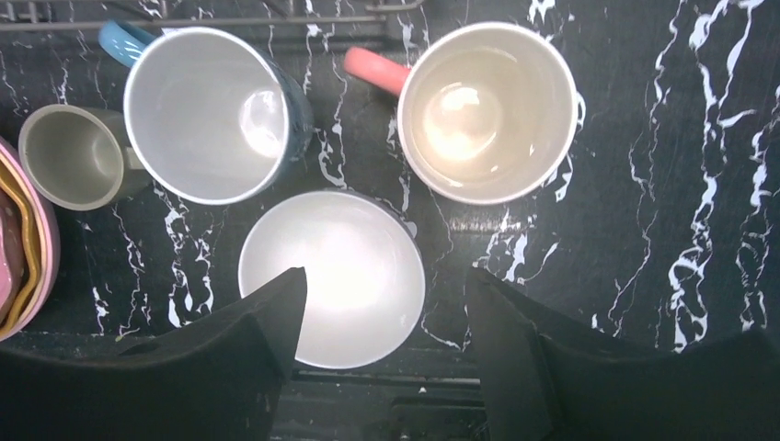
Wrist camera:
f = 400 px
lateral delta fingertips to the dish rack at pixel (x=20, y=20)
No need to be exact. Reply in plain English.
The left/right gap between the gripper fingers and the dish rack measures 25 centimeters left.
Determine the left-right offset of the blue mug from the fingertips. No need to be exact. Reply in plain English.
The TCP must translate sideways to align with the blue mug, by 10 centimeters left.
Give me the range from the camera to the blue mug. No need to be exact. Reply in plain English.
The depth of the blue mug is 26 centimeters.
